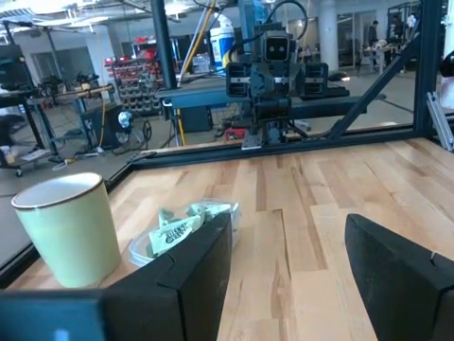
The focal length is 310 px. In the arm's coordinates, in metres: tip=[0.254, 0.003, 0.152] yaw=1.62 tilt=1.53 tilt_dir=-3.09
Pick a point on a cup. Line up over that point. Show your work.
Cup: pixel (62, 207)
Going straight down, the gripper lands: below the picture
Gap right in the picture ~ -0.196 m
Gap up in the picture ~ 0.146 m
Picture right, in the arm's axes = (cos(yaw), sin(yaw)) = (cos(1.62), sin(1.62)) = (-0.049, 0.999)
Picture up, in the arm's axes = (-sin(yaw), cos(yaw)) = (-0.999, -0.049)
Move = gap right * picture right + gap up * picture up = -0.196 * (-0.049, 0.999) + 0.146 * (-0.999, -0.049) = (-0.136, -0.203) m
Goal = tip + move = (0.254, 0.003) + (-0.136, -0.203) = (0.118, -0.200) m
Length of the move = sqrt((-0.136)**2 + (-0.203)**2) = 0.244 m
Lined up before moving (within 0.02 m)? 0.244 >= 0.02, so no
